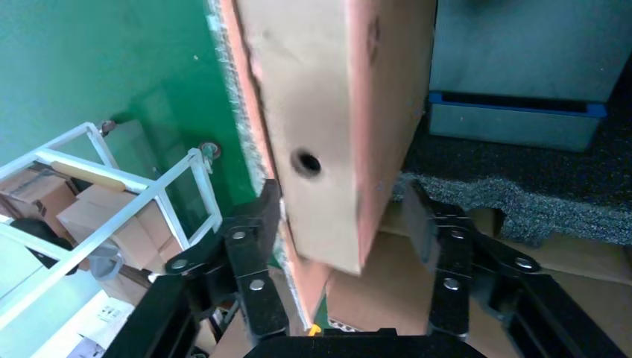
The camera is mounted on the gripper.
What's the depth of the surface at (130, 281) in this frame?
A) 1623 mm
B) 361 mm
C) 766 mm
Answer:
A
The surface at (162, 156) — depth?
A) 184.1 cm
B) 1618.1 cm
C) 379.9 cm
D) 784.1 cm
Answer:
A
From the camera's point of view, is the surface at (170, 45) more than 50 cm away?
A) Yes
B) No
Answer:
A
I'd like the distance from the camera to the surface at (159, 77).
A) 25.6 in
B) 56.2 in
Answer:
B
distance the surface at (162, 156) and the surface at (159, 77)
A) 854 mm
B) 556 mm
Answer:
B
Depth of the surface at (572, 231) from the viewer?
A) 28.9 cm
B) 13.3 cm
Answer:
A
